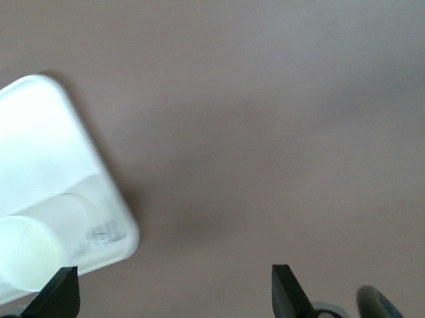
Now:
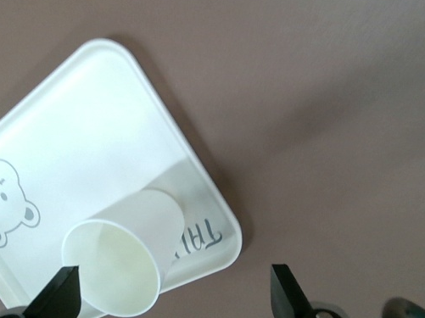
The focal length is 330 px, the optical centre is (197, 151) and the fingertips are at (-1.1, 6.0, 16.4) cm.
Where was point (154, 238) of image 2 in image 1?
[68, 233]
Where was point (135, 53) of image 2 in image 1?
[66, 86]
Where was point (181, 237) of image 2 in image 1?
[89, 233]
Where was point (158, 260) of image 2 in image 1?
[69, 251]
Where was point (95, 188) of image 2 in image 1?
[20, 190]
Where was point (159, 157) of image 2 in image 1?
[77, 170]
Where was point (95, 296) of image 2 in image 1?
[17, 278]
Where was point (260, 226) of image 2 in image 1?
[155, 228]
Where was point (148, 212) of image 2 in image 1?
[62, 213]
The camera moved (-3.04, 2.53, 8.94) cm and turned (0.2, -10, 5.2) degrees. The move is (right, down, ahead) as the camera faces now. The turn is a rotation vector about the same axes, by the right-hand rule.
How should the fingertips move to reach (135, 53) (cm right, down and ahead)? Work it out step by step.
Same point in image 1: (66, 86)
Lens distortion: small
Without the rotation = (66, 86) rotated by (-0.2, 10, -5.2) degrees = (124, 100)
Disparity in y = 100 - 53 = 47 px
Pixels from centre = 100 - 151 = -51 px
Depth = (focal length · move down - pixels from centre · move ahead) / disparity = (330 · 2.53 - (-51) · 8.94) / 47 = (834.9 - (-455.94)) / 47 = 1290.84 / 47 = 27.5 cm
Right of the camera = (x - centre x) · depth / focal length = (135 - 197) · 27.5 / 330 = -5.2 cm
Down from the camera = (y - centre y) · depth / focal length = (53 - 151) · 27.5 / 330 = -8.2 cm
From the fingertips = (right, down, depth) - fingertips = (-5.2, -8.2, 27.5) - (-1.1, 6.0, 16.4) = (-4.1, -14.2, 11.1) cm
Is that point where the fingertips would close? no
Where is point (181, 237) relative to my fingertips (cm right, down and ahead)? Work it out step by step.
Same point in image 1: (89, 233)
Lens distortion: small
Without the rotation = (89, 233) rotated by (-0.2, 10, -5.2) degrees = (157, 238)
Disparity in x = 157 - 181 = -24 px
Pixels from centre = 157 - 197 = -40 px
Depth = (focal length · move right - pixels from centre · move ahead) / disparity = (330 · (-3.04) - (-40) · 8.94) / (-24) = (-1003.2 - (-357.6)) / (-24) = -645.6 / (-24) = 26.9 cm
Right of the camera = (x - centre x) · depth / focal length = (181 - 197) · 26.9 / 330 = -1.3 cm
Down from the camera = (y - centre y) · depth / focal length = (237 - 151) · 26.9 / 330 = 7.0 cm
From the fingertips = (right, down, depth) - fingertips = (-1.3, 7.0, 26.9) - (-1.1, 6.0, 16.4) = (-0.2, 1.0, 10.5) cm
Is that point where the fingertips would close? no
